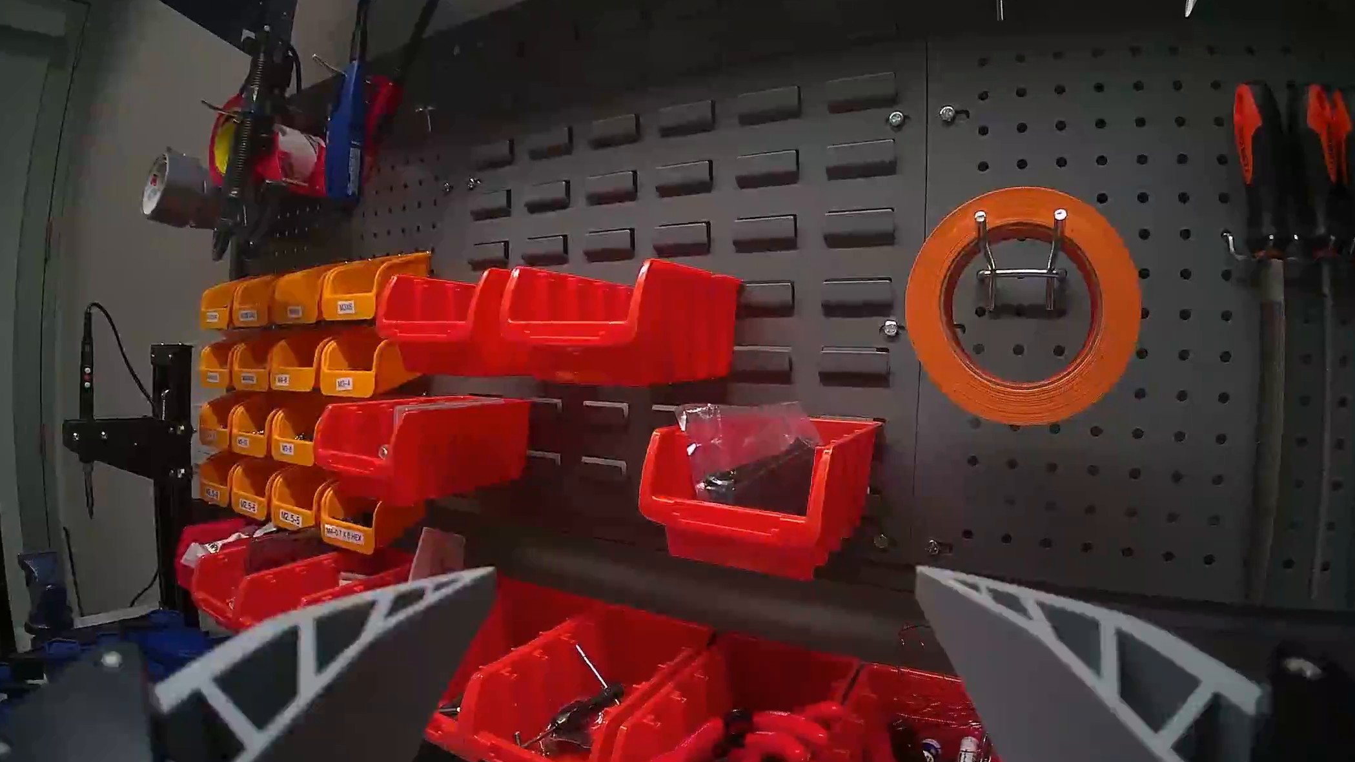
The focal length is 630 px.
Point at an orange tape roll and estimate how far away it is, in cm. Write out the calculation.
Location: (1018, 210)
Edge pixels: (1014, 188), (1032, 423)
Size in pixels = sqrt((1032 - 1014)^2 + (423 - 188)^2) = 236 px
Actual size ≈ 11.7 cm
Distance = focal length * actual size / size in pixels = 630 * 11.7 / 236 = 31.2 cm
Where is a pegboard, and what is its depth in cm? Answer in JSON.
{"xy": [726, 108], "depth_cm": 49.6}
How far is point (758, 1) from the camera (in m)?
0.479
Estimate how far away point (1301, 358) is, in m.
0.325
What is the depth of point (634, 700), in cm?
37.0
